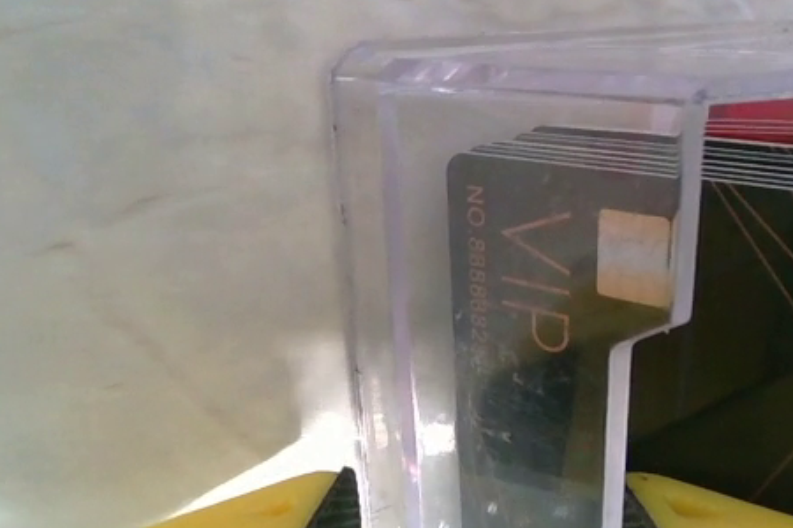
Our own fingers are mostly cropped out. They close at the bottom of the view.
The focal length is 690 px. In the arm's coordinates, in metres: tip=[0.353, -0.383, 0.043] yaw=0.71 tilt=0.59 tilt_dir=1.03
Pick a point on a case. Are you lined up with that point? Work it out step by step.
Case: at (584, 254)
Spot straight below the gripper: (406, 435)
Gap right in the image: about 0.010 m
Gap up in the image: about 0.036 m
Image right, in the arm's axes = (cos(yaw), sin(yaw)) = (cos(0.71), sin(0.71)) = (0.758, 0.652)
Image up, in the arm's axes = (-sin(yaw), cos(yaw)) = (-0.652, 0.758)
Move = gap right * image right + gap up * image up = 0.010 * (0.758, 0.652) + 0.036 * (-0.652, 0.758) = (-0.016, 0.034) m
New position = tip + move = (0.353, -0.383) + (-0.016, 0.034) = (0.337, -0.349) m
Distance to move = sqrt((-0.016)^2 + 0.034^2) = 0.038 m
Lined up (within 0.02 m)? 0.038 >= 0.02, so no
